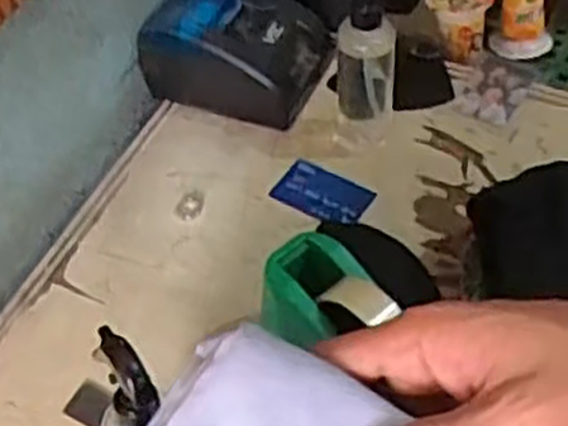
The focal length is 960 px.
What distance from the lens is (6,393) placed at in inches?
28.65

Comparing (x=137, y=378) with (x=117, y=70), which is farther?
(x=117, y=70)

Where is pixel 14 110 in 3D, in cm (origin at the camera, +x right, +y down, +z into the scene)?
(-21.6, -8.2, 77.8)

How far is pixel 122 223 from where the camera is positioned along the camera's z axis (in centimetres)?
84.4

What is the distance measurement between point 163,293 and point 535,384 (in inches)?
19.77

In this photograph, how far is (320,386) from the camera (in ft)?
1.08

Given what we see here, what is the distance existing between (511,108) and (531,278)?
0.21 m

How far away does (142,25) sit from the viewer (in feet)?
3.00

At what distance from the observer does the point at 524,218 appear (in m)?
0.75

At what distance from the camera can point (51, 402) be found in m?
0.72

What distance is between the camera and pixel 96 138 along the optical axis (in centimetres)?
91.1

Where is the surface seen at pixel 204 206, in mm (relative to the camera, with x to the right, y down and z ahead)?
(-70, -6, 842)

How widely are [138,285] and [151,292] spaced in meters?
0.01

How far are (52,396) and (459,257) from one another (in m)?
0.34

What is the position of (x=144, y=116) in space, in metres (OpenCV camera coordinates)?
(-0.137, -0.095, 0.949)

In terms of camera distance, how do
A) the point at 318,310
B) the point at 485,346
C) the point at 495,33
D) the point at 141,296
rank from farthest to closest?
1. the point at 495,33
2. the point at 141,296
3. the point at 318,310
4. the point at 485,346

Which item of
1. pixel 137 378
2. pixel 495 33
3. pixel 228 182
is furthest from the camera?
pixel 495 33

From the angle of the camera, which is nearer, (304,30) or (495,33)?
(304,30)

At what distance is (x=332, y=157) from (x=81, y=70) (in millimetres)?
237

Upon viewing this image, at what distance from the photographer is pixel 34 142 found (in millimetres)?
812

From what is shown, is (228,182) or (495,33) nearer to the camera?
(228,182)

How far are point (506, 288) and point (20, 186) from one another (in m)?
0.41

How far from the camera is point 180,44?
2.911 ft
